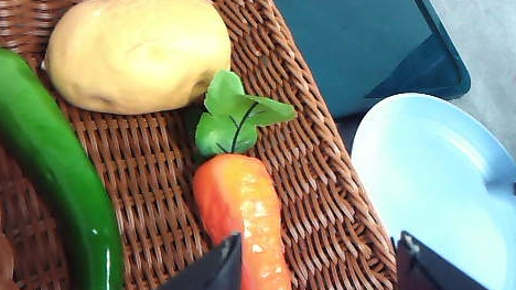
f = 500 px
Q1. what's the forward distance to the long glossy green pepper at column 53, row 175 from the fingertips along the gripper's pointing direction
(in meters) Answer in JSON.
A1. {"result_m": 0.086}

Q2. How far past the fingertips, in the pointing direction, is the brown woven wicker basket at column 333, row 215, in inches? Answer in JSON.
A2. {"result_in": 5.1}

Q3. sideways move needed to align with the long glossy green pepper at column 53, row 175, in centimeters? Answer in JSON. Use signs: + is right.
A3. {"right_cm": -11.6}

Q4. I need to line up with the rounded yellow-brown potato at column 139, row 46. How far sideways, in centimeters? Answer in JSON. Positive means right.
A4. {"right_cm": -8.6}

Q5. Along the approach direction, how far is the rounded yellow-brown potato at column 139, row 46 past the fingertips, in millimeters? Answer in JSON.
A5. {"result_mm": 127}

